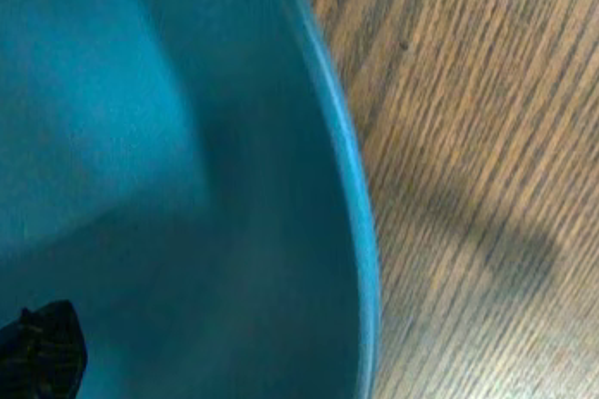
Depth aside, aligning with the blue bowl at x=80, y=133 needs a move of 56 mm left and 23 mm up.
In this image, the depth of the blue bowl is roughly 114 mm.
